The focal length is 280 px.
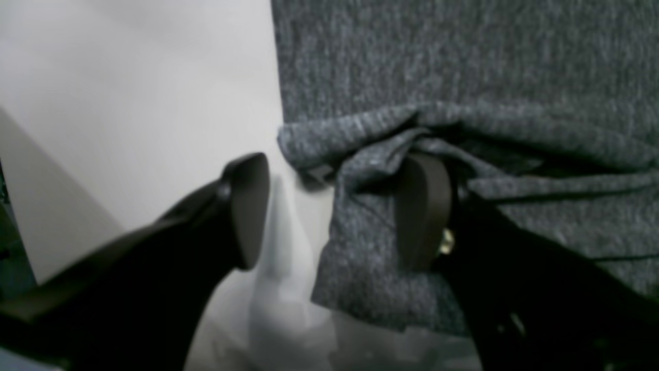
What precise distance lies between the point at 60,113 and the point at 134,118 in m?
0.049

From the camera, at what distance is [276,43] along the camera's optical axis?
0.361 ft

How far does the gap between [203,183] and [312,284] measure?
0.072 metres

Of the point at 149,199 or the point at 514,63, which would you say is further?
the point at 149,199

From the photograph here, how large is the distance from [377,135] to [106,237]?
164 millimetres

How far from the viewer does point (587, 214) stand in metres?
0.103

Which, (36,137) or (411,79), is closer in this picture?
(411,79)

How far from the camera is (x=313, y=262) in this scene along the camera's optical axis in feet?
0.440

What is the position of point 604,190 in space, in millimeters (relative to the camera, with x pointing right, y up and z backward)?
(96, -1, -98)

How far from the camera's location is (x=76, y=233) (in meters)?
0.163

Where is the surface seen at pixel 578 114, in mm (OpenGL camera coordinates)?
(87, 26, -98)

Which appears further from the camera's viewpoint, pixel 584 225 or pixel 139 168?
pixel 139 168

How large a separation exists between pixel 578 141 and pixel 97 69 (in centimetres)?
20.6

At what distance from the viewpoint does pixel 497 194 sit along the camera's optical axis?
0.340 feet

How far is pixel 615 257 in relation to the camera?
0.101 meters

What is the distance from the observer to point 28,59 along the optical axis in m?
0.143

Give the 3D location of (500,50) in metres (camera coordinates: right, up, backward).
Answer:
(0.060, 0.050, -0.101)

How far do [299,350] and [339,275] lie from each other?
64 millimetres

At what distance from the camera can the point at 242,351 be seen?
15.9 centimetres

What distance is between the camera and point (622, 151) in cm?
9.5

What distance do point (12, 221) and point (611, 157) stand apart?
0.314 m
